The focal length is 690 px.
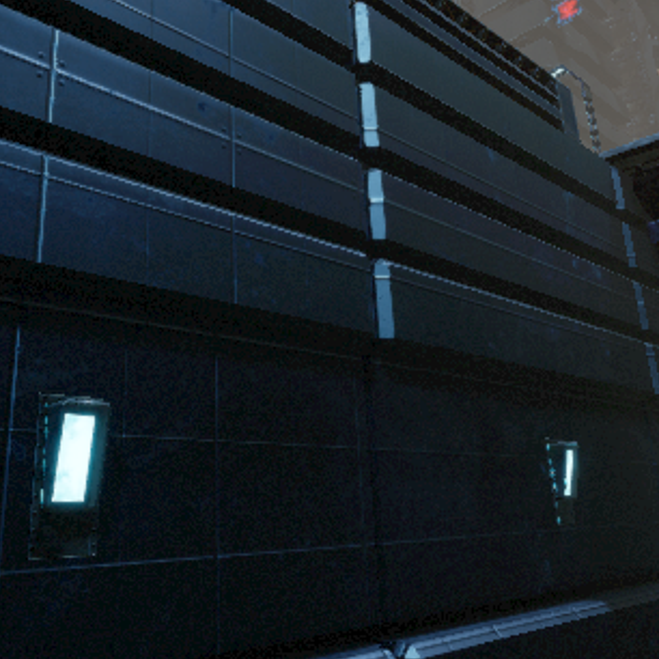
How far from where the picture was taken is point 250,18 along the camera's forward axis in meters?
5.60

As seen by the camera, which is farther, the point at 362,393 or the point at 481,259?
the point at 481,259

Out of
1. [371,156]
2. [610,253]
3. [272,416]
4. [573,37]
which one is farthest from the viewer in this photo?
[573,37]

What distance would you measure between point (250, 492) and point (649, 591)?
624 centimetres

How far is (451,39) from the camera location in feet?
29.5

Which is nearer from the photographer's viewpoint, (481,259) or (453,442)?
(453,442)

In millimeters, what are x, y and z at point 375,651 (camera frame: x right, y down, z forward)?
(291, 2368, 5446)

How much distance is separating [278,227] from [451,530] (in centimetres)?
323

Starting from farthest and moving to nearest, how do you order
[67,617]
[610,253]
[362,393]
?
[610,253] → [362,393] → [67,617]

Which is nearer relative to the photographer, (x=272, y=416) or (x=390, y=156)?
(x=272, y=416)

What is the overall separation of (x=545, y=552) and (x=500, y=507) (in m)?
0.90

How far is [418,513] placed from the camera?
6347 mm

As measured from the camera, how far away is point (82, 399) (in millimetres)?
4077

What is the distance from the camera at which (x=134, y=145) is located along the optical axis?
445 centimetres

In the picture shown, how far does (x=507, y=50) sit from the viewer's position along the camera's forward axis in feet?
34.1

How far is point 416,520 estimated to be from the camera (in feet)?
20.7

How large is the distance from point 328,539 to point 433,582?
1.35 m

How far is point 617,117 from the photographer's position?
51232 millimetres

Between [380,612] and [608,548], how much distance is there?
166 inches

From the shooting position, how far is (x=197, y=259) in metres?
4.69

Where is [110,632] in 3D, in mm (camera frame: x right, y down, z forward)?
(-1288, 1742, 3992)

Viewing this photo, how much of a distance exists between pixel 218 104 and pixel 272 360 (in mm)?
2024

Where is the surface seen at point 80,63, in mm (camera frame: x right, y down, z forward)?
(-1650, -1764, 4240)
